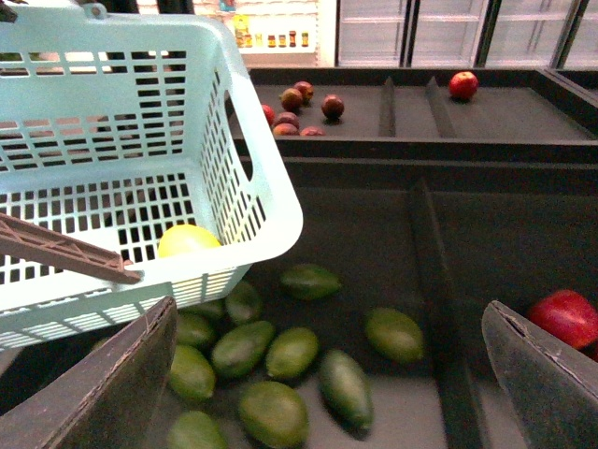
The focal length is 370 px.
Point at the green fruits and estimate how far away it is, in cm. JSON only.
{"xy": [294, 352], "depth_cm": 46.3}
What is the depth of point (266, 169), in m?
0.304
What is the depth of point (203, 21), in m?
0.387
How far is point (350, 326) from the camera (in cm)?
54.7
